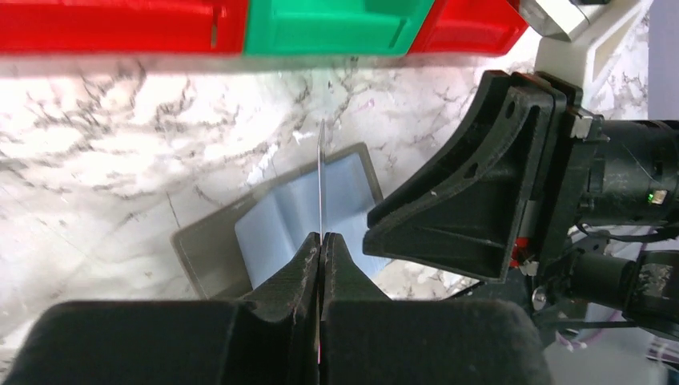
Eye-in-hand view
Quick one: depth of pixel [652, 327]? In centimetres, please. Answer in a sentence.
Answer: Along the camera's viewing axis, pixel [652, 327] is 35.4 cm out.
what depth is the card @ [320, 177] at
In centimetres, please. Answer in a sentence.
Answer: From where the picture was taken, the card @ [320, 177] is about 25.5 cm away.
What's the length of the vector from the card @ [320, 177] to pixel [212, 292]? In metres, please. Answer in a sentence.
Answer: Measured point to point, the card @ [320, 177] and pixel [212, 292] are 0.107 m apart.
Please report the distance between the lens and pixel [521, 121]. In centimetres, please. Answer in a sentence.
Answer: The distance between the lens and pixel [521, 121] is 14.6 cm.
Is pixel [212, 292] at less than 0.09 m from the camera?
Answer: No.
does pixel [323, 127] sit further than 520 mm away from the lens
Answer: No.
